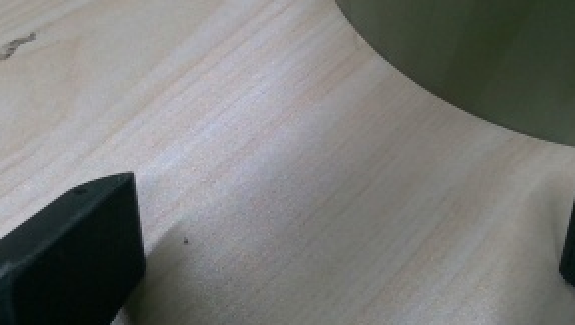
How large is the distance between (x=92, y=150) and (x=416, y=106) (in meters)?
0.084

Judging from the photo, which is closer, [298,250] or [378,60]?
[298,250]

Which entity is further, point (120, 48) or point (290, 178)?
point (120, 48)

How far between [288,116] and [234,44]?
2.9 cm

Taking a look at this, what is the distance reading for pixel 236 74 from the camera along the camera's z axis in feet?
0.398

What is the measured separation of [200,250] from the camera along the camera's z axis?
100 millimetres

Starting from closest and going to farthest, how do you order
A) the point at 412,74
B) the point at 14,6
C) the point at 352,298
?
the point at 352,298
the point at 412,74
the point at 14,6

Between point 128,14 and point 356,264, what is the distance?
0.326 feet

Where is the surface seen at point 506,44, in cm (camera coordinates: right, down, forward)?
(4.7, -2.5, 8.9)

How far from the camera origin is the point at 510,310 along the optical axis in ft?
0.296

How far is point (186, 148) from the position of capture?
11.2 centimetres

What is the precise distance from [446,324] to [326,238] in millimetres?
31

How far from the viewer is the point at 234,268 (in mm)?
98

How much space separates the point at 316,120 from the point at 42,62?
0.080 m

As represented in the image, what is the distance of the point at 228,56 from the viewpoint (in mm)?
124

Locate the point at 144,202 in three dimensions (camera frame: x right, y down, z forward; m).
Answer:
(-0.034, 0.010, 0.106)

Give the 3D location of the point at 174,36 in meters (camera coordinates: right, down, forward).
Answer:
(-0.033, -0.037, 0.128)

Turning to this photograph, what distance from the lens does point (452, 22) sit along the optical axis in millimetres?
94

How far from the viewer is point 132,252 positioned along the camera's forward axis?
82 millimetres

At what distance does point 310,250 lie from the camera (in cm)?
9.8

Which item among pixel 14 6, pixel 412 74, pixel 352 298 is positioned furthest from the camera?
pixel 14 6

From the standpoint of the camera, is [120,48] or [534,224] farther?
[120,48]

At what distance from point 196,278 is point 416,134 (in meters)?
0.064
